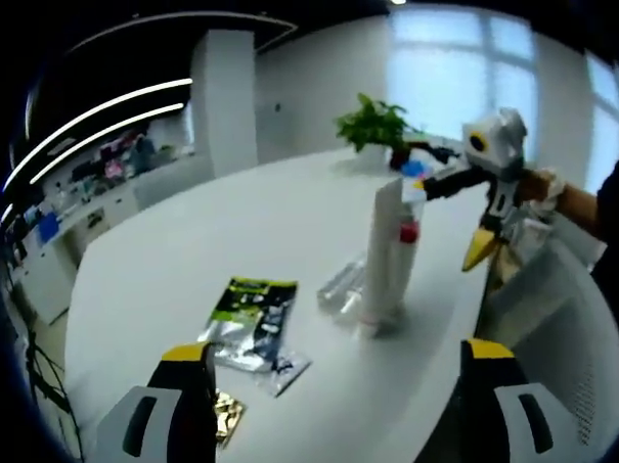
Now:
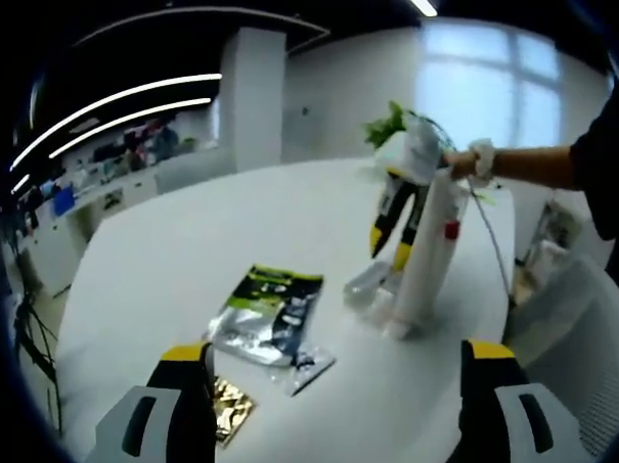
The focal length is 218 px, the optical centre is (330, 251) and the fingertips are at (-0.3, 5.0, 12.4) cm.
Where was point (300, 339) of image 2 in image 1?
[278, 345]
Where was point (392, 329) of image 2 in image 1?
[363, 329]
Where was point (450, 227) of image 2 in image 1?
[406, 232]
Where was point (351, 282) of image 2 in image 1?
[324, 288]
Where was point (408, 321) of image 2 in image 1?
[375, 321]
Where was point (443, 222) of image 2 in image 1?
[397, 227]
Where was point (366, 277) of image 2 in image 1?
[338, 281]
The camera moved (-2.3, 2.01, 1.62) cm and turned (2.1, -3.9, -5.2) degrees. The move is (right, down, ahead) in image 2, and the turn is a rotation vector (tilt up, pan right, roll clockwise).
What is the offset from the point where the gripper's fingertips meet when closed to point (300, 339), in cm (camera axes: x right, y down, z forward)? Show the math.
Match in image 1: (278, 345)
Lens distortion: too large to triangulate
Depth by eye ~ 22.3 cm
Right of the camera ~ -3.3 cm
Down from the camera ~ 9.6 cm
Offset = (right, down, depth) - fingertips = (-3.3, 9.6, 22.3) - (-0.3, 5.0, 12.4) = (-3.0, 4.6, 9.9) cm
Would closing now pinch that exact spot? no
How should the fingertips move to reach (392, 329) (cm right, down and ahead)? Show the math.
Match in image 1: (363, 329)
Lens distortion: too large to triangulate
Depth by eye ~ 23.2 cm
Right of the camera ~ 7.1 cm
Down from the camera ~ 8.9 cm
Offset = (right, down, depth) - fingertips = (7.1, 8.9, 23.2) - (-0.3, 5.0, 12.4) = (7.4, 3.9, 10.8) cm
Would closing now pinch that exact spot? no
